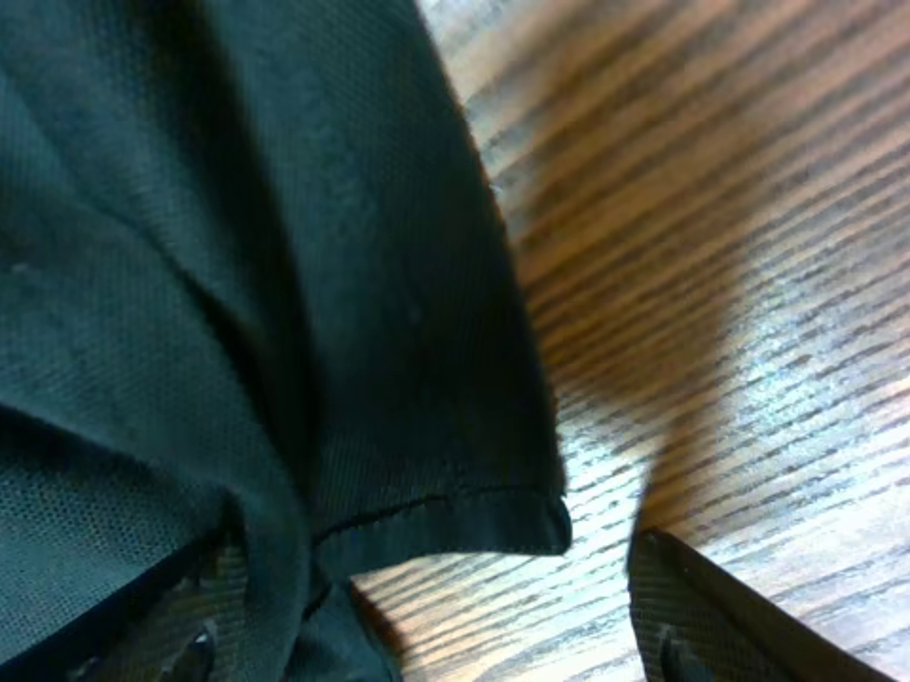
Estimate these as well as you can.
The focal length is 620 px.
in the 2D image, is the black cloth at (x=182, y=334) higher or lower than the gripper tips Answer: higher
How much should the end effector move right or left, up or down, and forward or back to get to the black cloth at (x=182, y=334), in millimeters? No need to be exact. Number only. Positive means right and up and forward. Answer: (-32, 39, 0)
